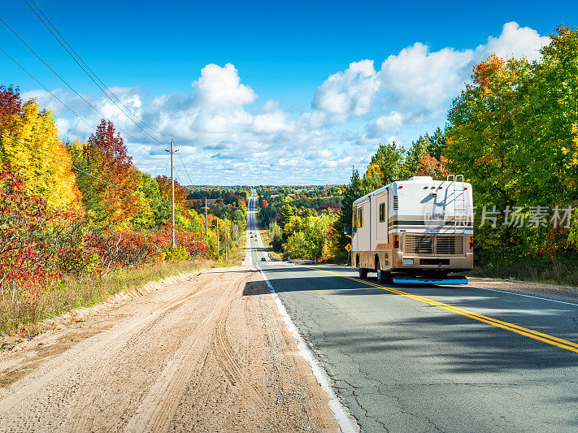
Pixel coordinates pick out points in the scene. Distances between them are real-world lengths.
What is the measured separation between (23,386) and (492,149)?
29.1 m

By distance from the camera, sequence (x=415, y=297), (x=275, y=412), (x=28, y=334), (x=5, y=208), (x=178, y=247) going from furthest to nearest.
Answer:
(x=178, y=247), (x=415, y=297), (x=5, y=208), (x=28, y=334), (x=275, y=412)

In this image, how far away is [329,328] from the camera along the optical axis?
9.31 m

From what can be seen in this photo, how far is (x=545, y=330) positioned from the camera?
837cm

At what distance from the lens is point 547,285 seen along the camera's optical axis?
680 inches

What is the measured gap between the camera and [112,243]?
19542 mm

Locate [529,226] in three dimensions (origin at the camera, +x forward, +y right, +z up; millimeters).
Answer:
(25120, 12885, -526)

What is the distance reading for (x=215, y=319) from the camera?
1089 centimetres

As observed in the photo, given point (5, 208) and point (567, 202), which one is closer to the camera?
point (5, 208)

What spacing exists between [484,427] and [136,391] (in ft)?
12.4

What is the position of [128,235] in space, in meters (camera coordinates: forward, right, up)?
(22.55, -7.90, -0.92)

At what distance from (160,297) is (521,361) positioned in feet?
43.1

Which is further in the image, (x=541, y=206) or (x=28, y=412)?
(x=541, y=206)

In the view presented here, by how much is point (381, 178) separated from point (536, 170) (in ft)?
148

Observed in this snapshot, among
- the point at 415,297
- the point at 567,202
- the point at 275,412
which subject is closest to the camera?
the point at 275,412

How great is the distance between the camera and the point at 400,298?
13567mm

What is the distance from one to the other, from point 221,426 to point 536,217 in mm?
24133

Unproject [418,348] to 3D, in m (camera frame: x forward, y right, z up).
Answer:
(7.27, 2.01, -2.07)

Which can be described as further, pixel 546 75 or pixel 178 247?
pixel 178 247

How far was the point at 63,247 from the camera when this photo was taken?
14.7 m

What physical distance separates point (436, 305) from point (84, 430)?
936 centimetres

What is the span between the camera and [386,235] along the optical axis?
1729 cm

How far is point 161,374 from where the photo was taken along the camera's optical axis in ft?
20.2
